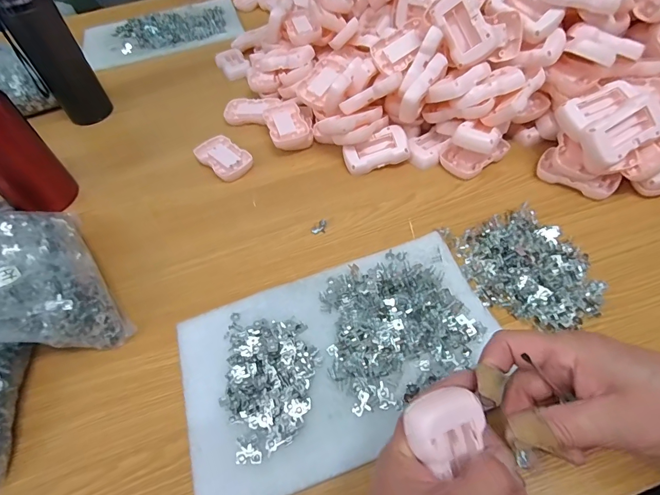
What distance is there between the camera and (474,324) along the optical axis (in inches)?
14.83

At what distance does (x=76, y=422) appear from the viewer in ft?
1.16

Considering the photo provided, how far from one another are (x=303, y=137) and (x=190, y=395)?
1.226 ft

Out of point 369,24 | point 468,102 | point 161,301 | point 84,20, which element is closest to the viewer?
point 161,301

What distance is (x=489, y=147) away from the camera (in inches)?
19.11

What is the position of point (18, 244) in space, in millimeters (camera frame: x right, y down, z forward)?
(-343, -3, 413)

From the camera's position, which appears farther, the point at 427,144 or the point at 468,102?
the point at 427,144

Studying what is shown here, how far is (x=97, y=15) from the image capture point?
932mm

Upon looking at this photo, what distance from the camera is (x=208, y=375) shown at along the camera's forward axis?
14.40 inches

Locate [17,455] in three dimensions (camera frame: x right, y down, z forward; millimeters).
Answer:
(-291, 194, 349)

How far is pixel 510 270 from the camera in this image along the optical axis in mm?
414

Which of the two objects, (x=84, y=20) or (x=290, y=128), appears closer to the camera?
(x=290, y=128)

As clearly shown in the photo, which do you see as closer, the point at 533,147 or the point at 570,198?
the point at 570,198

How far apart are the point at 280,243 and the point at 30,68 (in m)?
0.52

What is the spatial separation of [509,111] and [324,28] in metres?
0.35

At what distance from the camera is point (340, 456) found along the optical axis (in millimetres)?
323

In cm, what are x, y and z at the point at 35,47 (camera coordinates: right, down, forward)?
(-45.1, -30.6, 57.3)

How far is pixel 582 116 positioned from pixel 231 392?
1.620 feet

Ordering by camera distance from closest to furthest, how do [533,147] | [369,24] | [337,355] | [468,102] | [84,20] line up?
[337,355]
[468,102]
[533,147]
[369,24]
[84,20]

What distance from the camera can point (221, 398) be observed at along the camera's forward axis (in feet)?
1.16

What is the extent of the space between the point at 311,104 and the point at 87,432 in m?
0.49

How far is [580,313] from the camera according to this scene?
1.287 ft

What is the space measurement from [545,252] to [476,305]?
98mm
